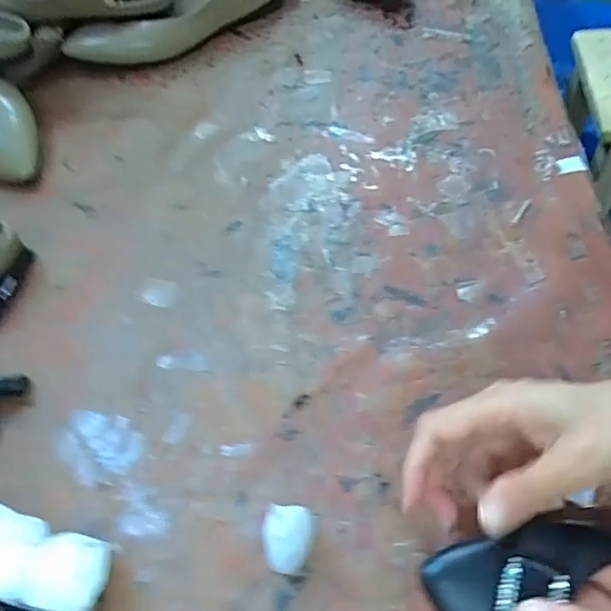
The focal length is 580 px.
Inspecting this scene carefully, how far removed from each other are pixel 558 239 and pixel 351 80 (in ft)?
0.87

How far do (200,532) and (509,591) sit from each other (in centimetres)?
18.2

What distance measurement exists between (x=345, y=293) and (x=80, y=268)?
0.702 ft

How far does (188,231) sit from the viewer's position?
19.41 inches

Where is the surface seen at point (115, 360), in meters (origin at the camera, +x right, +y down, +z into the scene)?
(-0.135, 0.039, 0.425)

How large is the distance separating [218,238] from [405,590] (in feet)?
0.98

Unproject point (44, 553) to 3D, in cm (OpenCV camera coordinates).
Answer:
(-14.2, 13.6, 32.4)

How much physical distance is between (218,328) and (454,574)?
23.9 cm

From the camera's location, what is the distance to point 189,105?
1.942 feet

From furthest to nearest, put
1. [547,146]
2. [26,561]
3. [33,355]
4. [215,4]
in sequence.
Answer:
1. [215,4]
2. [547,146]
3. [33,355]
4. [26,561]

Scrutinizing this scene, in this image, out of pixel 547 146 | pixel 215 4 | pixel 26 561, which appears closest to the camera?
pixel 26 561

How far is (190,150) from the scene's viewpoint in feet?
1.81

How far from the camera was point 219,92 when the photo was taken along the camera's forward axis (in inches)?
23.12

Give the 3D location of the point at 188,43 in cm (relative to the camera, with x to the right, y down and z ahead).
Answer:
(-12.1, -27.4, 62.2)

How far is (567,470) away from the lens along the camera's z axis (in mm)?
257

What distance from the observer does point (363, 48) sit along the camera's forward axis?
1.977 feet

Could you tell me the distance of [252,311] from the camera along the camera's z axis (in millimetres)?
438

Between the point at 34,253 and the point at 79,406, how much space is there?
148mm

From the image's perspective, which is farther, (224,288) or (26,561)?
(224,288)

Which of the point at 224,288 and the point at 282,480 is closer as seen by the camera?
the point at 282,480

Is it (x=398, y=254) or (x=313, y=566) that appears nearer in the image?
(x=313, y=566)

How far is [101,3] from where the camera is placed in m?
0.59

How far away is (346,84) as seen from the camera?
1.876 ft
